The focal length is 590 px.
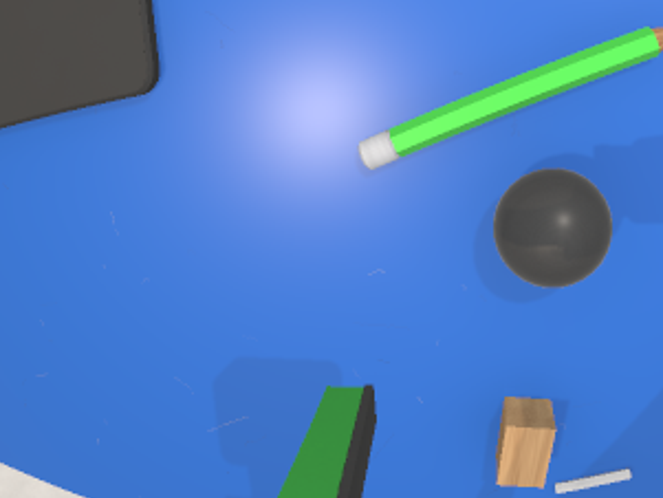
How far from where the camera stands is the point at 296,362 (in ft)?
0.814

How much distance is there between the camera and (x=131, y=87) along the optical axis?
21.7 centimetres

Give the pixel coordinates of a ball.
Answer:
(553, 228)

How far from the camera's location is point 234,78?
214 mm

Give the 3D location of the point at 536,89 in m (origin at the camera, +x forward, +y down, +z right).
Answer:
(0.180, -0.053, 0.066)

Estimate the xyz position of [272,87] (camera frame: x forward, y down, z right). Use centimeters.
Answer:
(21.2, -5.9, -2.3)

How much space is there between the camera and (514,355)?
224 mm

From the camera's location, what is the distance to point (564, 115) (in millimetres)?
189

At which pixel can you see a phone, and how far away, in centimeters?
(42,36), 22.0 centimeters

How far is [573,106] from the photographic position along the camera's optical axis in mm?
188

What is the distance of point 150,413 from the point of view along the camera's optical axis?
280mm

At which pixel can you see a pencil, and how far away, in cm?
(516, 93), 18.2 cm

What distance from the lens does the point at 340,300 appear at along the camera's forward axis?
0.233 metres

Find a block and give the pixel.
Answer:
(525,441)
